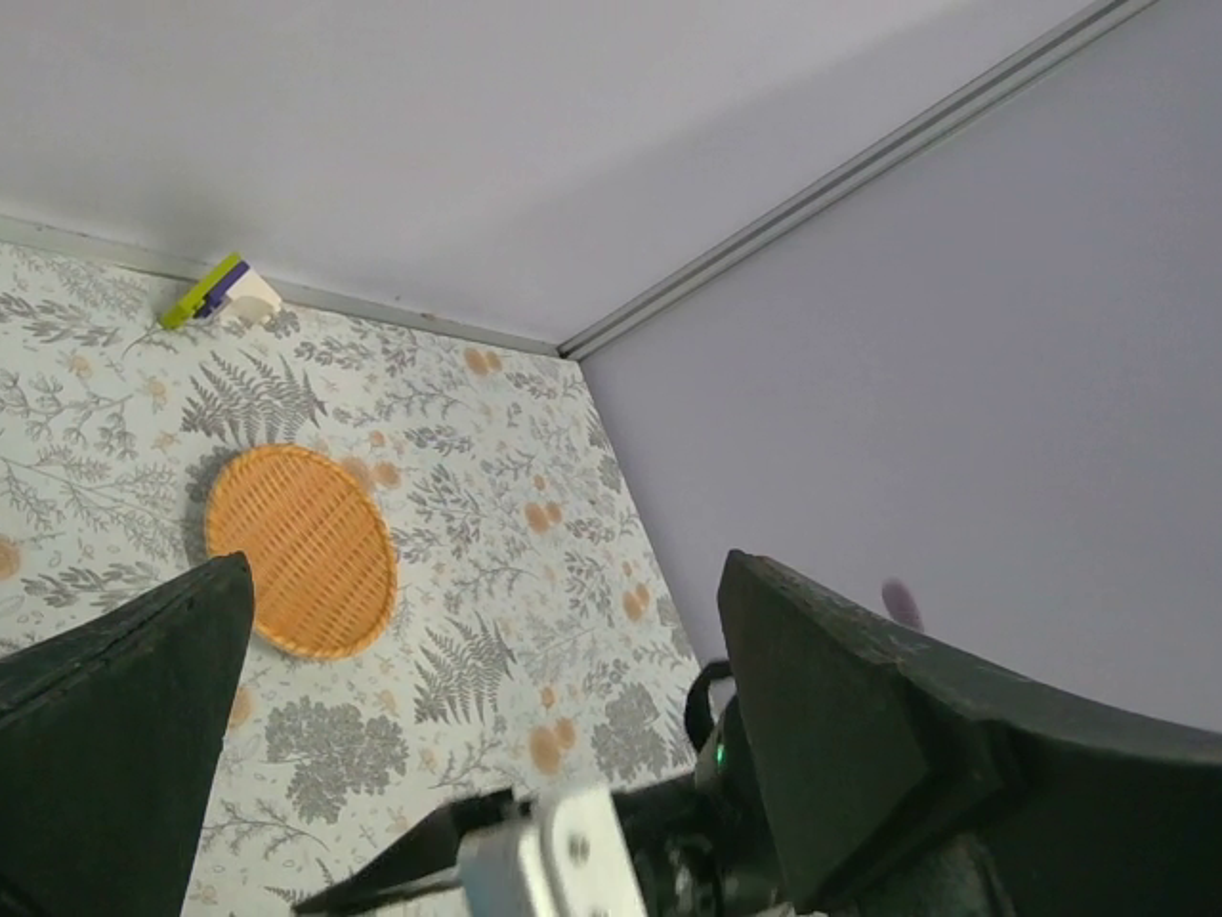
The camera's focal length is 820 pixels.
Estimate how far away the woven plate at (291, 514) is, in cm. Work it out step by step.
True size: about 17.9 cm
Edges: (246, 451), (363, 648)
Size in pixels = sqrt((363 - 246)^2 + (648 - 451)^2) = 229 px
Distance = focal length * true size / size in pixels = 820 * 17.9 / 229 = 64.1 cm
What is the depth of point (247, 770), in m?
0.549
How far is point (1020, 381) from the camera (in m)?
0.882
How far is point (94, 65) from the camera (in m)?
0.512
